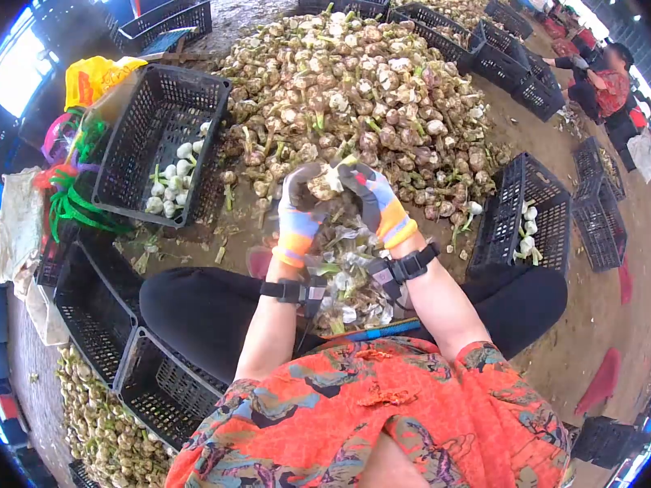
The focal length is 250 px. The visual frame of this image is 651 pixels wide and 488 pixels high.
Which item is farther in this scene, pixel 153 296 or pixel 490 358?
pixel 153 296

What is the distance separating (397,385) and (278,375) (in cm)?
13.3

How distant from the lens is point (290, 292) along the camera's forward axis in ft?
1.24

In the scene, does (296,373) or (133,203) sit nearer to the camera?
(296,373)

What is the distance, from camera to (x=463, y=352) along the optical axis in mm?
271

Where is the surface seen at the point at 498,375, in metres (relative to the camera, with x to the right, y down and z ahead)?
(0.192, 0.147, 0.200)

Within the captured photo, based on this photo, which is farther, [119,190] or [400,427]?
[119,190]

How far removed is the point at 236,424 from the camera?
0.574 feet

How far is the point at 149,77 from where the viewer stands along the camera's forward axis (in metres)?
0.49

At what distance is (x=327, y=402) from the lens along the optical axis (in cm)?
21.5

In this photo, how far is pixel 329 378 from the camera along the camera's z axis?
0.26 meters

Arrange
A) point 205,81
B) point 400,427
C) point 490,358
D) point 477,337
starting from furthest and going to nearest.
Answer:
point 205,81
point 477,337
point 490,358
point 400,427

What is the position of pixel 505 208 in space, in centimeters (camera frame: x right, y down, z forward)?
(59.6, -11.7, 66.7)

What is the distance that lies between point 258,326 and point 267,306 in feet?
0.11

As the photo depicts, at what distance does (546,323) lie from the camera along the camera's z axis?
1.402ft

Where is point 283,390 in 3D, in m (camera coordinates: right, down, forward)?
(-0.047, 0.160, 0.238)

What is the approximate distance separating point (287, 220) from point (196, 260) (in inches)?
20.01

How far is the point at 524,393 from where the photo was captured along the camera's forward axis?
158mm

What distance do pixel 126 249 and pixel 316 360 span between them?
33.59 inches

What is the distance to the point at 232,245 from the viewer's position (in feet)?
2.44

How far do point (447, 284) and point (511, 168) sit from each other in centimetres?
69.9

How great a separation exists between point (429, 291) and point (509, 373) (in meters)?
0.17

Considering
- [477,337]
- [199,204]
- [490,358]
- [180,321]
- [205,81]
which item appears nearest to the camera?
[490,358]
